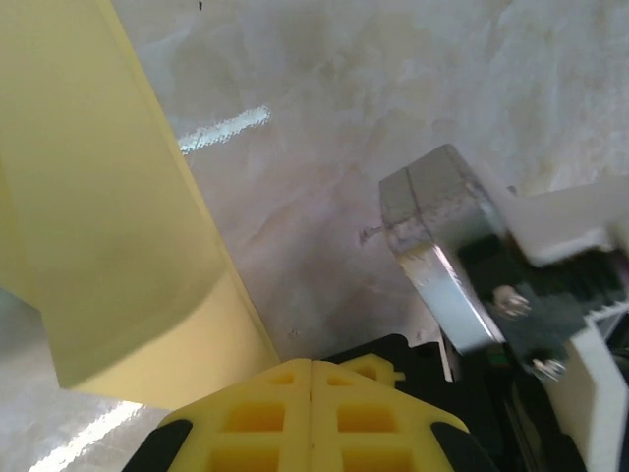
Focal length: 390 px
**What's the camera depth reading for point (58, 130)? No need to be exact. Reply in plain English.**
Estimated at 10cm.

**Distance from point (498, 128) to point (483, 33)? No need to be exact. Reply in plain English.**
5cm

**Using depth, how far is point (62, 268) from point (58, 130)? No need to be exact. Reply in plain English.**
Roughly 4cm.

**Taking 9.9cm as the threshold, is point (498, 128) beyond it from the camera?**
Yes.

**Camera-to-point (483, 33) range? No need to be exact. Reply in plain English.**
I'd estimate 20cm.

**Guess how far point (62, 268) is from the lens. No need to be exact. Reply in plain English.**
Its depth is about 10cm.

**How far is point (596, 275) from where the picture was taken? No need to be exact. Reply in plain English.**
Estimated at 8cm.

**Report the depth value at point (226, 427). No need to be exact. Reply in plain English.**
Roughly 7cm from the viewpoint.

